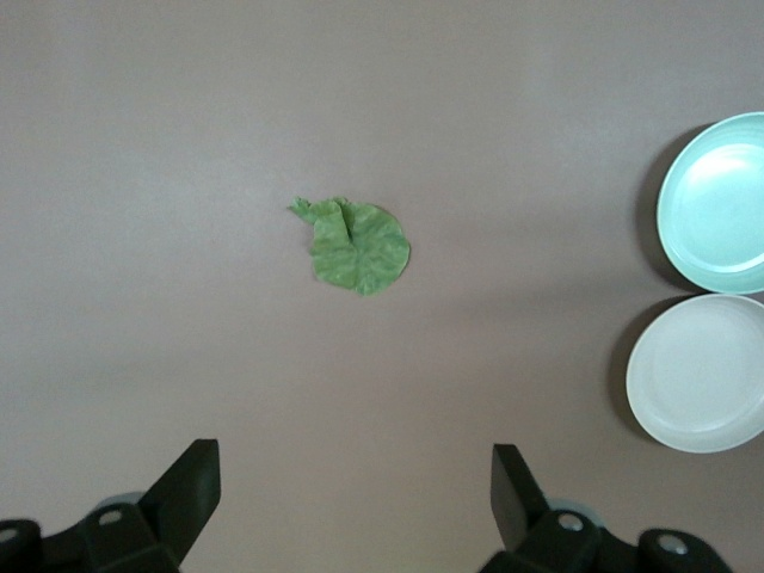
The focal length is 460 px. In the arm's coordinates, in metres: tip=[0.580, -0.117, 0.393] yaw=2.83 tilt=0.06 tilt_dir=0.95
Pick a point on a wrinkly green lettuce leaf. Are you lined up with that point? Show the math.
Wrinkly green lettuce leaf: at (359, 251)
Spot straight below the gripper: (383, 295)
Gap right in the image ≈ -0.027 m
Gap up in the image ≈ 0.053 m
Image right, in the arm's axes = (cos(yaw), sin(yaw)) = (cos(2.83), sin(2.83)) = (-0.952, 0.307)
Image up, in the arm's axes = (-sin(yaw), cos(yaw)) = (-0.307, -0.952)
Move = gap right × image right + gap up × image up = -0.027 × (-0.952, 0.307) + 0.053 × (-0.307, -0.952) = (0.009, -0.059) m
New position = tip + move = (0.580, -0.117) + (0.009, -0.059) = (0.589, -0.176) m
Length of the move = √(0.009² + (-0.059)²) = 0.060 m
Lined up (within 0.02 m)? 0.060 ≥ 0.02, so no
